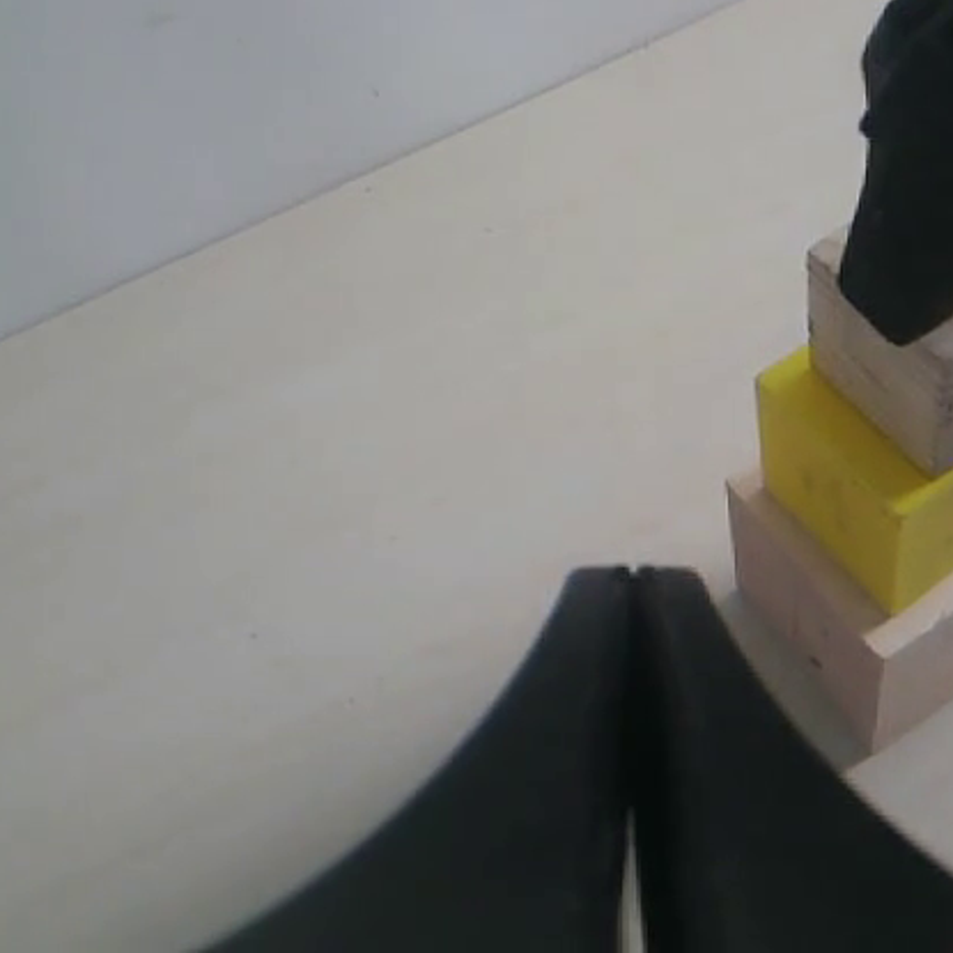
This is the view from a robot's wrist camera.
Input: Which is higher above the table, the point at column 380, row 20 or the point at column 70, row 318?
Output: the point at column 380, row 20
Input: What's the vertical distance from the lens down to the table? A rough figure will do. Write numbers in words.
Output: thirty-nine centimetres
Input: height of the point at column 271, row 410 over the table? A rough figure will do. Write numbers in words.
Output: zero centimetres
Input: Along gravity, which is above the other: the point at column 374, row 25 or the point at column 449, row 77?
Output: the point at column 374, row 25
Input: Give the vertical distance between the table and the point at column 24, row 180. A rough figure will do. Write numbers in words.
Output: seven centimetres
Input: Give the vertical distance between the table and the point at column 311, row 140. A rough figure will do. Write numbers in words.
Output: three centimetres
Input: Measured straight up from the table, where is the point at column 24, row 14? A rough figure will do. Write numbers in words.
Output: fifteen centimetres
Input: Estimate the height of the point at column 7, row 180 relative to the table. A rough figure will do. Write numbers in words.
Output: eight centimetres
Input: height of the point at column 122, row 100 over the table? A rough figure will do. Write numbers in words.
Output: nine centimetres
